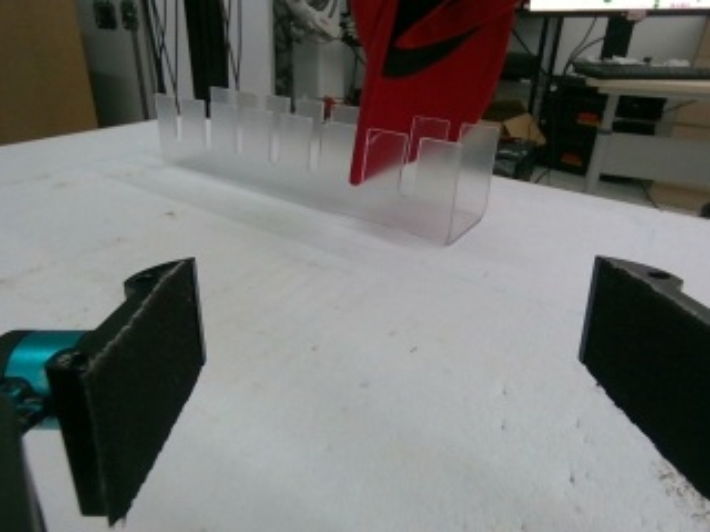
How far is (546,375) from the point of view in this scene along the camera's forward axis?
205mm

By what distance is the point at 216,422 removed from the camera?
17.5cm

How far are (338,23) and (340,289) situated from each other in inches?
120.06

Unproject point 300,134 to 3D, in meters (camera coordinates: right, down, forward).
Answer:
(-0.039, -0.095, 0.347)

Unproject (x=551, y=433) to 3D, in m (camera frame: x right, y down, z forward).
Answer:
(0.071, 0.061, 0.177)

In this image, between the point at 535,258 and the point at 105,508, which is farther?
the point at 535,258

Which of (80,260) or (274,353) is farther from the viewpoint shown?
(80,260)

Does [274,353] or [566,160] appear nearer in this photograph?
[274,353]

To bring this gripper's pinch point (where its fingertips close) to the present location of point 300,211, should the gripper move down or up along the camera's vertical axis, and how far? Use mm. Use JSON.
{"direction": "up", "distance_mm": 47}

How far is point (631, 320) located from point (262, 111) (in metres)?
0.321

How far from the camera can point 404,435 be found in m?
0.173

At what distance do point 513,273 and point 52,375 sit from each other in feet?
0.852

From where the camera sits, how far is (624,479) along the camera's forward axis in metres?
0.160

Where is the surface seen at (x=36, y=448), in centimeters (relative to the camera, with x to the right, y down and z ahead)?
(-10.9, 6.3, 16.1)

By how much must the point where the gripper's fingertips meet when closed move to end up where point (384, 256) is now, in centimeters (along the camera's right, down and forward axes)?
(1.3, -1.2, 18.7)

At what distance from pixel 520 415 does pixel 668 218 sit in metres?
0.272

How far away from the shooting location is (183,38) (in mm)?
1352

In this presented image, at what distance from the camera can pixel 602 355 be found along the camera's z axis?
0.321ft

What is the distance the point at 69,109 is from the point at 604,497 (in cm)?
207.7

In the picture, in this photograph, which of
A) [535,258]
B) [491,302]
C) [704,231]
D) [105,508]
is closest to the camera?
[105,508]

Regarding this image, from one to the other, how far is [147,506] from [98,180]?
347mm

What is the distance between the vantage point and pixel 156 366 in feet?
0.258

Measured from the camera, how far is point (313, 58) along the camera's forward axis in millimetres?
3057

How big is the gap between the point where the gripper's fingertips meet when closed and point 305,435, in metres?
0.083

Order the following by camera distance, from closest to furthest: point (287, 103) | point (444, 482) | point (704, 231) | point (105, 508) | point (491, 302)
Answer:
point (105, 508)
point (444, 482)
point (491, 302)
point (704, 231)
point (287, 103)

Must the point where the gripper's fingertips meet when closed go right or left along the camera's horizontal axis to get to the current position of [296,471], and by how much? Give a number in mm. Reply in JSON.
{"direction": "left", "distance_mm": 25}

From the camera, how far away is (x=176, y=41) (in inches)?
50.81
